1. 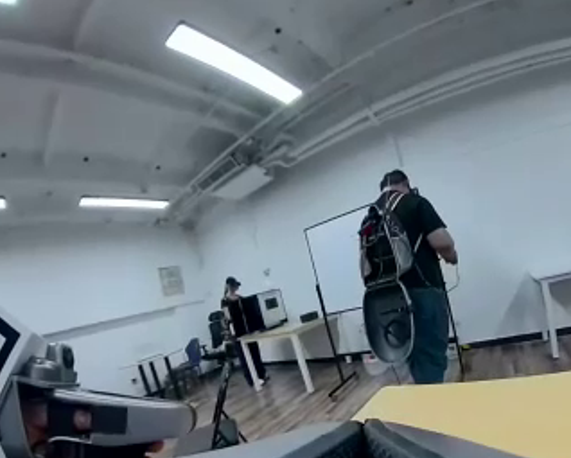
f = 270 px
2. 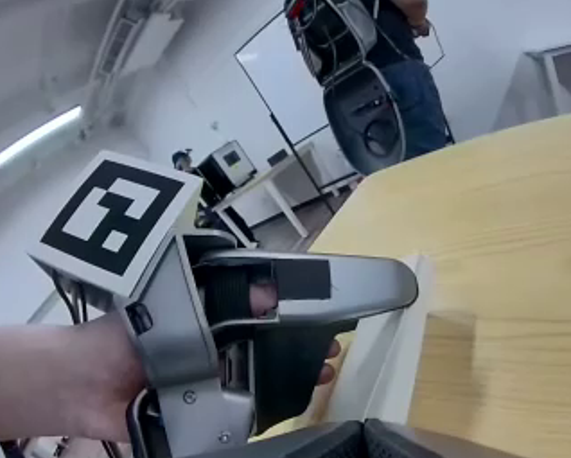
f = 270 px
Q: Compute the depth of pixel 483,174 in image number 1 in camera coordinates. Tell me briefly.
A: About 2.52m.
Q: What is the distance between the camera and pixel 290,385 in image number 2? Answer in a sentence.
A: It's 0.16m away.
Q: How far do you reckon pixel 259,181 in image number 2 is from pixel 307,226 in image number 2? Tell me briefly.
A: About 0.81m apart.
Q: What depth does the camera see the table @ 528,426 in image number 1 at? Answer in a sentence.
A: The camera is 0.28m from the table @ 528,426 in image number 1.
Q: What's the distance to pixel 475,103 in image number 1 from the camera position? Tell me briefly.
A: Estimated at 2.64m.
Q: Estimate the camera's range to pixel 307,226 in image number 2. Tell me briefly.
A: Around 3.19m.
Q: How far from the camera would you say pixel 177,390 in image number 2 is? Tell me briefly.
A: 0.11m from the camera.
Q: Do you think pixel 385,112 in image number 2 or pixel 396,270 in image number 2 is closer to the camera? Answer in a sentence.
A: Pixel 396,270 in image number 2 sits closer.
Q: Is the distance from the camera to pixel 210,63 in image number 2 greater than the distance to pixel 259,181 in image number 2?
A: Yes.
